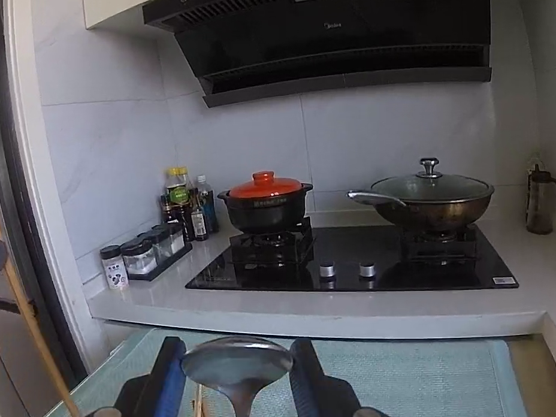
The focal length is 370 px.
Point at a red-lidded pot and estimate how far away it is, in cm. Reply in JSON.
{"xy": [266, 203], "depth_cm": 88.0}
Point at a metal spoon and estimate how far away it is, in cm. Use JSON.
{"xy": [239, 362], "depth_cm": 11.9}
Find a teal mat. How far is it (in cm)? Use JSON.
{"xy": [422, 392], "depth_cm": 48.2}
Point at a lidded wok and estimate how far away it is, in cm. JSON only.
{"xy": [431, 194], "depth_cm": 69.9}
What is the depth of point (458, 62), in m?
0.786
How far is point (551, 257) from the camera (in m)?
0.641
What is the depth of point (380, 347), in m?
0.607
